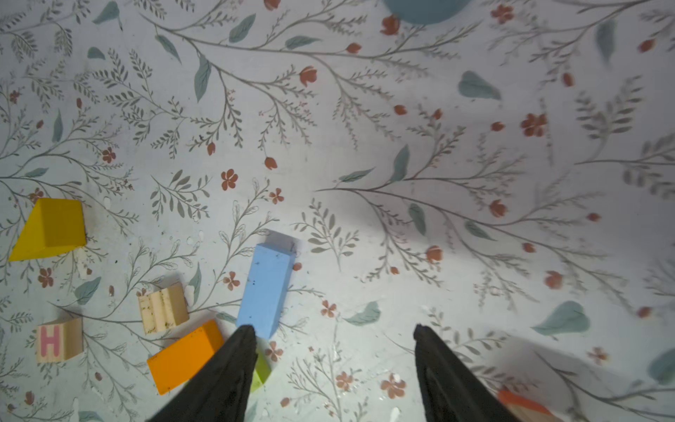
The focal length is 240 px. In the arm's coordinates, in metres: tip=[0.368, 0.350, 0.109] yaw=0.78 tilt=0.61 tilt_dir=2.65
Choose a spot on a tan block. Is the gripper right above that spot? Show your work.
Tan block: at (59, 334)
Going straight down, the gripper lands at: (355, 289)
Error right in the picture ≈ -0.253 m
Error up in the picture ≈ -0.041 m
Picture right, in the arm's axes = (cos(yaw), sin(yaw)) = (cos(0.78), sin(0.78)) = (0.711, 0.703)
Picture up, in the arm's axes = (-sin(yaw), cos(yaw)) = (-0.703, 0.711)
Move = error right * picture right + error up * picture up = -0.253 * (0.711, 0.703) + (-0.041) * (-0.703, 0.711) = (-0.151, -0.207) m
New position = tip + move = (0.368, 0.350) + (-0.151, -0.207) = (0.217, 0.143) m
Length of the move = sqrt((-0.151)^2 + (-0.207)^2) = 0.256 m
Lined up (within 0.02 m)? 0.256 >= 0.02, so no
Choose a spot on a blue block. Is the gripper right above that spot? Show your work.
Blue block: at (268, 279)
Going straight down, the gripper lands at: (355, 289)
Error right in the picture ≈ -0.063 m
Error up in the picture ≈ 0.007 m
Picture right, in the arm's axes = (cos(yaw), sin(yaw)) = (cos(0.78), sin(0.78)) = (0.711, 0.703)
Picture up, in the arm's axes = (-sin(yaw), cos(yaw)) = (-0.703, 0.711)
Move = error right * picture right + error up * picture up = -0.063 * (0.711, 0.703) + 0.007 * (-0.703, 0.711) = (-0.050, -0.039) m
New position = tip + move = (0.368, 0.350) + (-0.050, -0.039) = (0.318, 0.311) m
Length of the move = sqrt((-0.050)^2 + (-0.039)^2) = 0.063 m
Lined up (within 0.02 m)? 0.063 >= 0.02, so no
